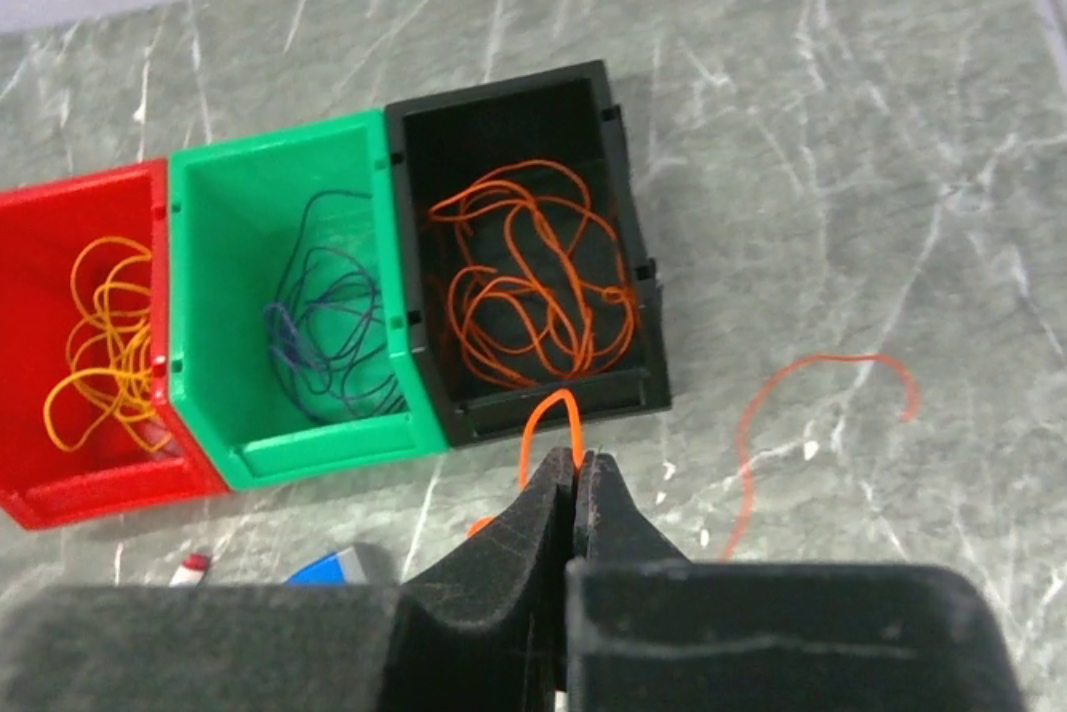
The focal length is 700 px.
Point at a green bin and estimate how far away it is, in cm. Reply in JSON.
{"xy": [251, 183], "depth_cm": 39.3}
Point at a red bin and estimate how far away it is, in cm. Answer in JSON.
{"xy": [26, 228], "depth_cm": 38.9}
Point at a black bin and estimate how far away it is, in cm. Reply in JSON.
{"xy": [469, 132], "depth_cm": 38.6}
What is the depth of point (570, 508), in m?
0.111
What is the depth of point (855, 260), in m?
0.407
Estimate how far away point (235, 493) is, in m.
0.405
